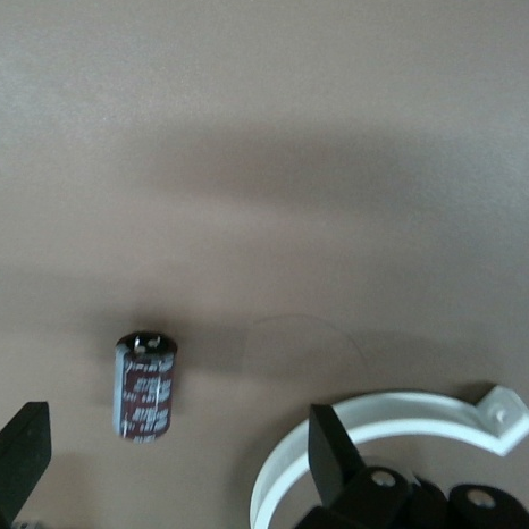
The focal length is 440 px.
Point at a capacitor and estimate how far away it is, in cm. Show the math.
Position in the image: (143, 353)
Edge pixels: (142, 442), (147, 332)
Size in pixels = sqrt((147 - 142)**2 + (442 - 332)**2) = 110 px
True size ~ 5.3 cm
Distance from the camera = focal length * true size / size in pixels = 440 * 5.3 / 110 = 21.2 cm
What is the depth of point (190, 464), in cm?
25.2
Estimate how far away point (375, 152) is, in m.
0.204
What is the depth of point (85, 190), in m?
0.211
